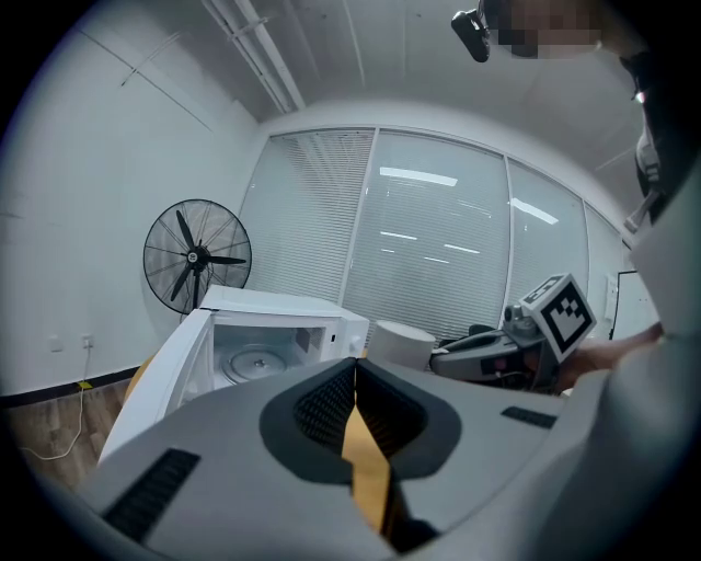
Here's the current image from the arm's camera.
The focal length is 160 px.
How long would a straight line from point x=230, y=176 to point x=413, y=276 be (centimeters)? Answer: 173.9
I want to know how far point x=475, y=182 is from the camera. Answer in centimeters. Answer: 93.8
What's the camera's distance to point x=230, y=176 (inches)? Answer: 45.2
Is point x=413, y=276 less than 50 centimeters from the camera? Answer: no
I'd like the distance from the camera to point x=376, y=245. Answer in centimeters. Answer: 104.4
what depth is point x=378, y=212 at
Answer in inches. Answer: 41.5
